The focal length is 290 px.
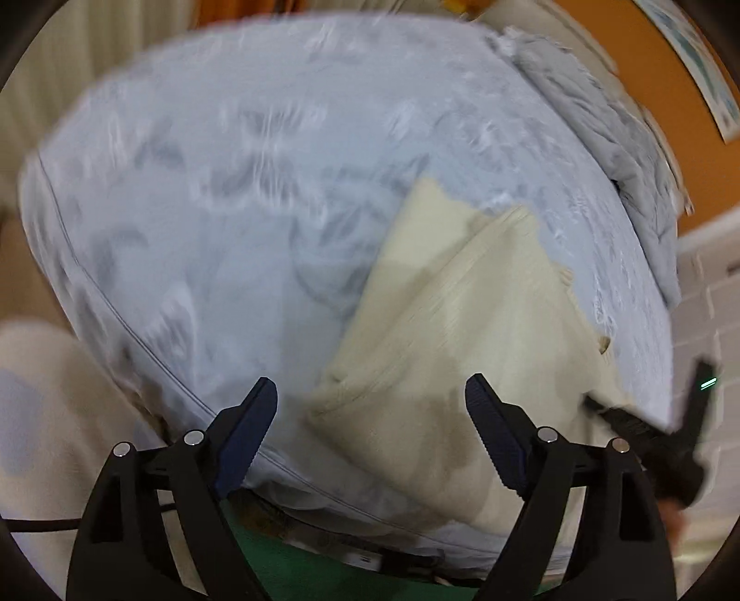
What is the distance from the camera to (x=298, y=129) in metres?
0.20

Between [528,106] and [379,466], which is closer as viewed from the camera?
[379,466]

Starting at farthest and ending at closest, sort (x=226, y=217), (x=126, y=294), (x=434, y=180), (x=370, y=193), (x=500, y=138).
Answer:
(x=500, y=138)
(x=434, y=180)
(x=370, y=193)
(x=226, y=217)
(x=126, y=294)

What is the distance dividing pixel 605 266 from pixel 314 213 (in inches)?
21.35

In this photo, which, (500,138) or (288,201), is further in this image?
(500,138)

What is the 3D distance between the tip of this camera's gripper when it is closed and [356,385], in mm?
13

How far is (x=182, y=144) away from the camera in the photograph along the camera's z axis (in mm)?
158

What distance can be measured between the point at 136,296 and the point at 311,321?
4.40 inches

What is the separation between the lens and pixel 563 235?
33.9 cm

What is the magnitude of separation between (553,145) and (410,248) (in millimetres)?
575

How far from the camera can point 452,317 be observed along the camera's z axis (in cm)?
16.9

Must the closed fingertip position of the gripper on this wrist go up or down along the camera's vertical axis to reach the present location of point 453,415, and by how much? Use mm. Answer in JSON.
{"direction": "down", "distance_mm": 30}

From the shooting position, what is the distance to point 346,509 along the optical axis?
15.2 cm

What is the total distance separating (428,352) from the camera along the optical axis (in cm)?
15.7

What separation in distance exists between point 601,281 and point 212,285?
0.55 metres

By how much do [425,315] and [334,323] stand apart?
55 mm

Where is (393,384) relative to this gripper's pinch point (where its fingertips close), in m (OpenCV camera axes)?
(0.013, 0.008, 0.015)

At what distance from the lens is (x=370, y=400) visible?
0.14m

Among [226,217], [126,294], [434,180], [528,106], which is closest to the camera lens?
[126,294]

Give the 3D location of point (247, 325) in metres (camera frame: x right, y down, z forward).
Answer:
(-0.069, 0.013, 0.153)

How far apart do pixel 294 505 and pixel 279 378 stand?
85mm

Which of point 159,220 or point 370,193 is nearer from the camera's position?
point 159,220

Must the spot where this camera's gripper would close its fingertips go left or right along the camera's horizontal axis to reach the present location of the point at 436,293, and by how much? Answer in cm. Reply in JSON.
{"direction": "right", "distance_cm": 4.1}

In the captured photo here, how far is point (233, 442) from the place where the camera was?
0.231ft

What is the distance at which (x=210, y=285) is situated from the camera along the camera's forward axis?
0.15 m

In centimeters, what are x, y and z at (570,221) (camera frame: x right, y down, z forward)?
(33.0, -13.2, 37.1)

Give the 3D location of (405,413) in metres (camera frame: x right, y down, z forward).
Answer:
(0.019, 0.059, 0.142)
